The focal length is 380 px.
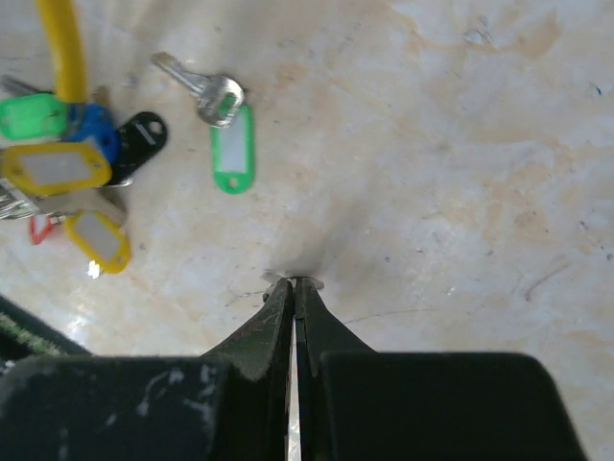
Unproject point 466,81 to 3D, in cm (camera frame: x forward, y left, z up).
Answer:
(17.1, -7.3, 7.0)

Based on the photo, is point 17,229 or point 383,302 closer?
point 383,302

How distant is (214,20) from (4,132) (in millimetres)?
137

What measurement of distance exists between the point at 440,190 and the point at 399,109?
0.144 feet

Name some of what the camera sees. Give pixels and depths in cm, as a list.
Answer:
- green-tagged key [228, 142]: 19.3 cm

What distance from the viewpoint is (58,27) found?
0.522ft

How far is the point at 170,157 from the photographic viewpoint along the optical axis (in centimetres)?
20.2

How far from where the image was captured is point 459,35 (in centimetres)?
16.7

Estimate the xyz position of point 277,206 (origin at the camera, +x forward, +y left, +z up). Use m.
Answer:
(0.199, 0.015, 0.015)

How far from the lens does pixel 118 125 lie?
0.202 meters

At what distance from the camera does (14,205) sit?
0.151 m

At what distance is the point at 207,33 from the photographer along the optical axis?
0.184m

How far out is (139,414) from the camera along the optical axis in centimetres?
3.1

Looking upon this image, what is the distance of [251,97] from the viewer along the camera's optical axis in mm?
188

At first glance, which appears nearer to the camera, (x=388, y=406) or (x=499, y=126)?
(x=388, y=406)

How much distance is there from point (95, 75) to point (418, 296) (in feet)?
0.681

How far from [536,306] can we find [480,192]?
0.067 m

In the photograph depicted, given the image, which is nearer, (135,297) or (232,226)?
(232,226)
